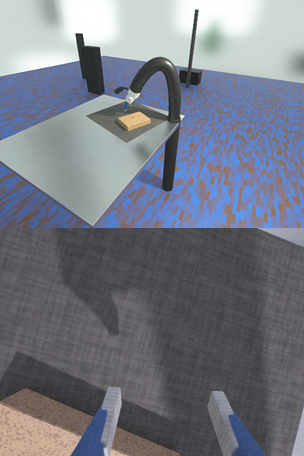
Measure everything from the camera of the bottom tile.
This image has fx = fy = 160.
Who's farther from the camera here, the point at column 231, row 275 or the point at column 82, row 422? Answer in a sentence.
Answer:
Out of the point at column 231, row 275 and the point at column 82, row 422, the one further from the camera is the point at column 231, row 275.
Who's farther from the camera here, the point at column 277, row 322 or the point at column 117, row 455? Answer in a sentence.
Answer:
Out of the point at column 277, row 322 and the point at column 117, row 455, the one further from the camera is the point at column 277, row 322.
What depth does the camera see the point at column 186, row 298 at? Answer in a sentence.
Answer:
The camera sees the point at column 186, row 298 at a depth of 16.3 centimeters.
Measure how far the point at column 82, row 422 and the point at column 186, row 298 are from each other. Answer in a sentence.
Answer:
The distance from the point at column 82, row 422 to the point at column 186, row 298 is 15.2 centimeters.
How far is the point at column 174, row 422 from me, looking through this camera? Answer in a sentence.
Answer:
The point at column 174, row 422 lies at roughly 16.9 centimeters from the camera.
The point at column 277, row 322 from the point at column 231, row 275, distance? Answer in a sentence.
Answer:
Going straight from the point at column 277, row 322 to the point at column 231, row 275 covers 7.5 centimeters.
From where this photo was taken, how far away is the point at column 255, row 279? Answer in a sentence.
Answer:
The distance between the lens and the point at column 255, row 279 is 17.0 centimeters.
